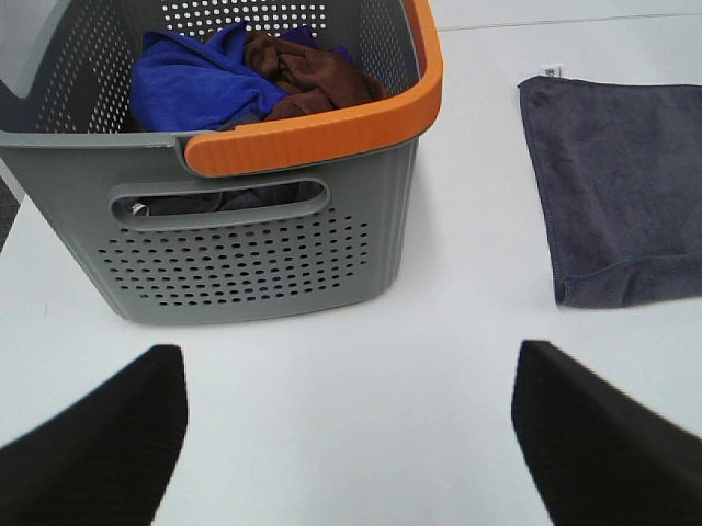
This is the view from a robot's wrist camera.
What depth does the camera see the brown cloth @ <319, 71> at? Approximately 466 millimetres.
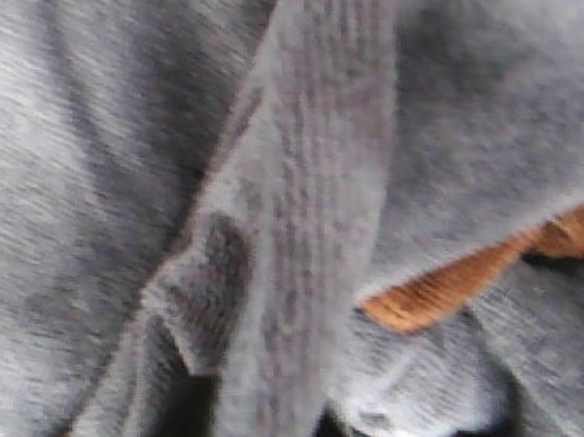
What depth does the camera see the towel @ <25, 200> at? Approximately 126 millimetres.
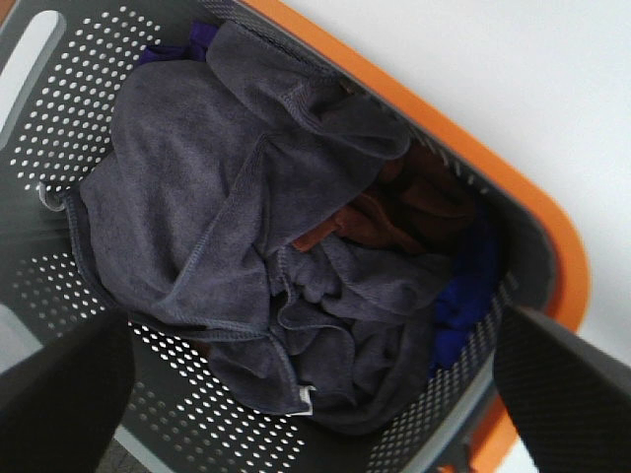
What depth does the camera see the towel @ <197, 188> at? Approximately 360 millimetres.
